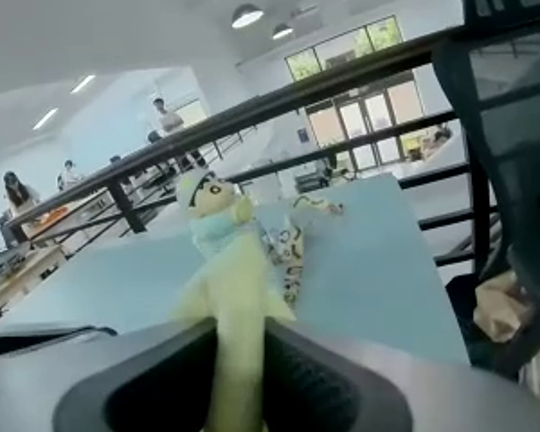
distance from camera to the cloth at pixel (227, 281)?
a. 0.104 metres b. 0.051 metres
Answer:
a
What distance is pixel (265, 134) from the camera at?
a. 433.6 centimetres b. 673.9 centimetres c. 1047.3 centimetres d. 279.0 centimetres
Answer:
b
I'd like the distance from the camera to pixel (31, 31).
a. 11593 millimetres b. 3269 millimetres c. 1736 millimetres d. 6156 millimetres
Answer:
c
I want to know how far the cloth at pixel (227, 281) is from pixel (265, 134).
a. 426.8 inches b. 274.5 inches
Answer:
b
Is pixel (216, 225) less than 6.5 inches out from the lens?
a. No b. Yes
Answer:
a
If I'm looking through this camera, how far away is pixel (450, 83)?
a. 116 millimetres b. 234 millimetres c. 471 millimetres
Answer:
c
